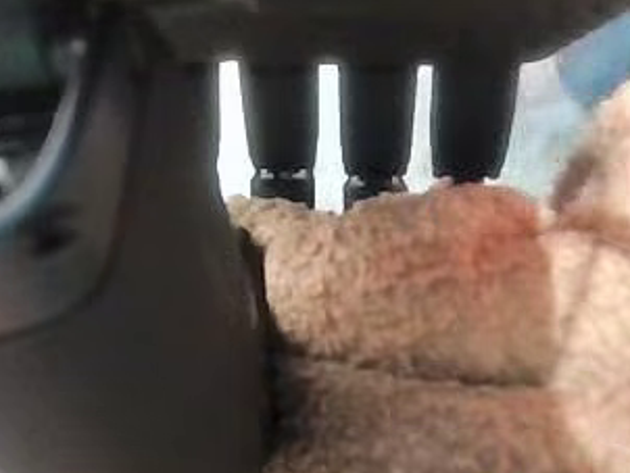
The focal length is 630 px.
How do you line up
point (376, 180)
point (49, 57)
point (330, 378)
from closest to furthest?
1. point (49, 57)
2. point (330, 378)
3. point (376, 180)

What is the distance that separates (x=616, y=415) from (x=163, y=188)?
0.181 ft

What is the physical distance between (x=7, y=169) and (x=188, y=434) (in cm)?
3.4

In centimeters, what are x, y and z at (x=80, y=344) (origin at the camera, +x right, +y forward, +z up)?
(-2.1, 5.6, -0.9)

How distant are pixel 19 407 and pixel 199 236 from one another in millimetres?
23

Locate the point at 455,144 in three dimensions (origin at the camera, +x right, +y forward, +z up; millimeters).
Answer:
(27, 122, 18)

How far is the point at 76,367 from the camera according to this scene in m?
0.06

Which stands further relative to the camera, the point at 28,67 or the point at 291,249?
the point at 291,249

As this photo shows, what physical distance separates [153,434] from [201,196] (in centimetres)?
2.5

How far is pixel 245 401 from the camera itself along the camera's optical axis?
74 mm

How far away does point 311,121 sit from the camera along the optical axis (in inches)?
5.27

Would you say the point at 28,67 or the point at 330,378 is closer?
the point at 28,67

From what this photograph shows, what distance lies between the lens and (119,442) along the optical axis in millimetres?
65

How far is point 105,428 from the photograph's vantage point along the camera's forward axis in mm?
63

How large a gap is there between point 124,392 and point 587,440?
5.0cm

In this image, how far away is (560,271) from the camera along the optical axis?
2.96 inches

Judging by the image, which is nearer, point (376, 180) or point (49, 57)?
point (49, 57)

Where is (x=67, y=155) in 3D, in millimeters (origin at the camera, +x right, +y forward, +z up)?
(-19, 48, 6)

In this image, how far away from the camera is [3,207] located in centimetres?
4.8

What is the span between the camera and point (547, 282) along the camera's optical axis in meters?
0.07

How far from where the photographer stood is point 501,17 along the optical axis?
6.3 centimetres

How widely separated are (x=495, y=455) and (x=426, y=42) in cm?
4.7

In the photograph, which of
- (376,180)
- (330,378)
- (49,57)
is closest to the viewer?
(49,57)
